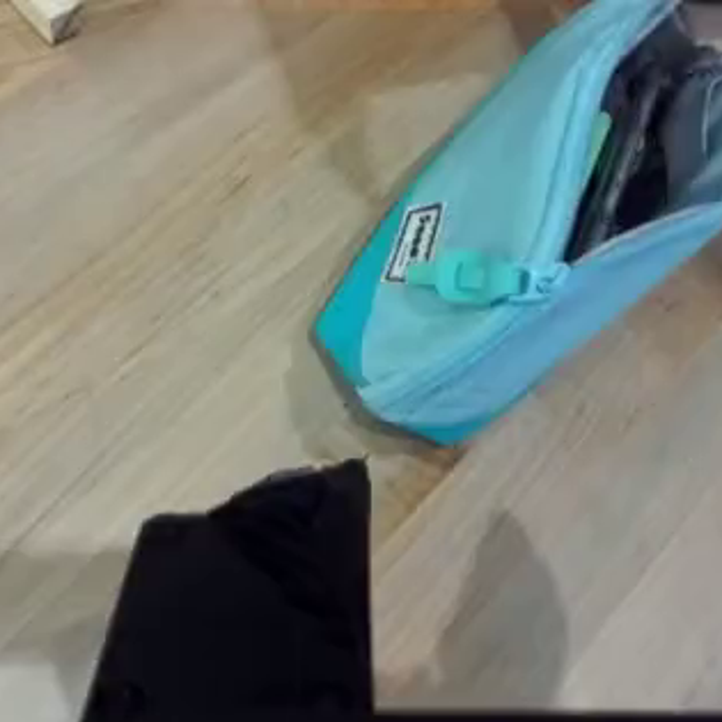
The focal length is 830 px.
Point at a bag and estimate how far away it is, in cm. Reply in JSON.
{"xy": [622, 147], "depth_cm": 35.7}
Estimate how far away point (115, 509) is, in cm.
30.0
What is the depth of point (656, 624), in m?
0.354
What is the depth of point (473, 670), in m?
0.325
